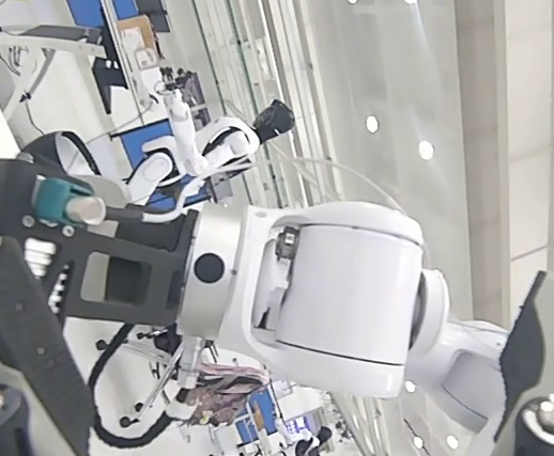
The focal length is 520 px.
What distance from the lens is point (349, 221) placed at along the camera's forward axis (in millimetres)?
276

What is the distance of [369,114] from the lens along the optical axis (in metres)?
6.65

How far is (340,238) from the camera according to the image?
27.0 centimetres

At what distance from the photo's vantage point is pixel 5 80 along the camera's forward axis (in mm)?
2757

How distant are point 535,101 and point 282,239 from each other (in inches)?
206.74

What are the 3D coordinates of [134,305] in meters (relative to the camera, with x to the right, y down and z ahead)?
(-0.069, 0.038, 0.246)

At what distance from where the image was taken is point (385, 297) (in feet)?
0.87

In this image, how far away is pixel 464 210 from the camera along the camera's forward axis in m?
5.83

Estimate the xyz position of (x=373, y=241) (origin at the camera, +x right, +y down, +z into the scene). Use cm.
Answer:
(5.1, 0.7, 26.9)

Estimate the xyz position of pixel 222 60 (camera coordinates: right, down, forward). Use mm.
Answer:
(-690, -2168, 6705)

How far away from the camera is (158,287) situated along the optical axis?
250 mm

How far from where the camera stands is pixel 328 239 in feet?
0.89

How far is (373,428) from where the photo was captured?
6134 mm
